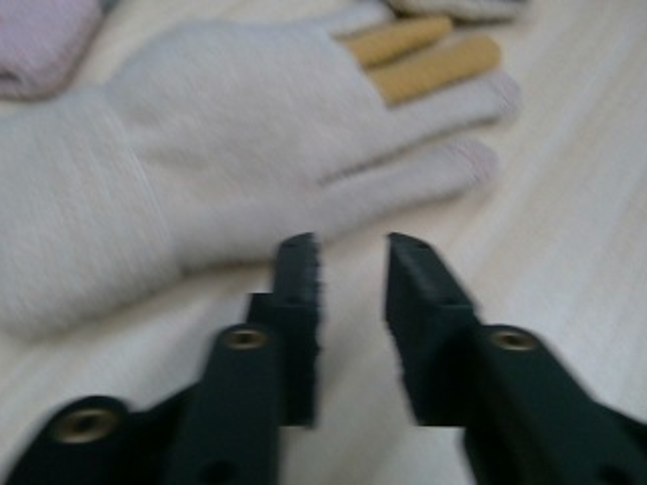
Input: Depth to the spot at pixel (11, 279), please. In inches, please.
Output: 4.8in
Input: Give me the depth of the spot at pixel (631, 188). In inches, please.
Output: 6.5in
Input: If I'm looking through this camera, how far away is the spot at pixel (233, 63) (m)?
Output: 0.143m
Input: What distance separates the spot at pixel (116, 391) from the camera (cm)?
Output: 12.0cm
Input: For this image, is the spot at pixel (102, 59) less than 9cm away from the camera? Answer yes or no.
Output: no
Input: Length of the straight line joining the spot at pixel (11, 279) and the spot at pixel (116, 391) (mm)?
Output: 44mm
